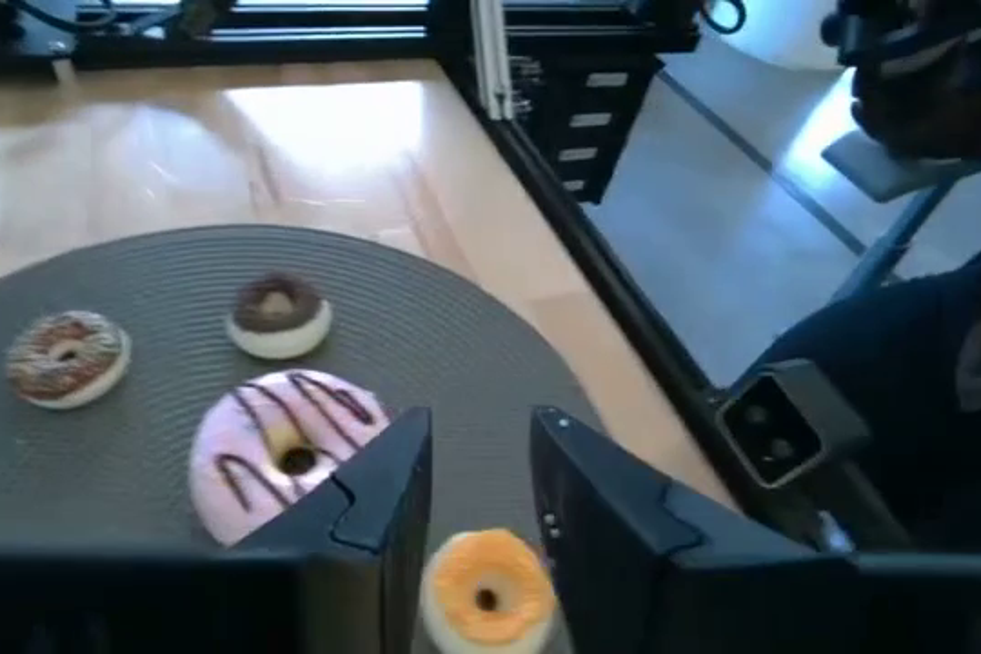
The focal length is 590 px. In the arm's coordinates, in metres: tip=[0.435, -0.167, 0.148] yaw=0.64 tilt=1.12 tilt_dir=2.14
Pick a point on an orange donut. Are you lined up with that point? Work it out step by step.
Orange donut: at (489, 591)
Where the gripper would land if it went straight down: below the image
Gap right in the image ~ 0.024 m
Gap up in the image ~ 0.013 m
Image right, in the arm's axes = (cos(yaw), sin(yaw)) = (cos(0.64), sin(0.64)) = (0.802, 0.597)
Image up, in the arm's axes = (-sin(yaw), cos(yaw)) = (-0.597, 0.802)
Move = gap right * image right + gap up * image up = 0.024 * (0.802, 0.597) + 0.013 * (-0.597, 0.802) = (0.011, 0.025) m
Goal = tip + move = (0.435, -0.167) + (0.011, 0.025) = (0.446, -0.142) m
Length of the move = sqrt(0.011**2 + 0.025**2) = 0.027 m
Lined up (within 0.02 m)? 0.027 >= 0.02, so no
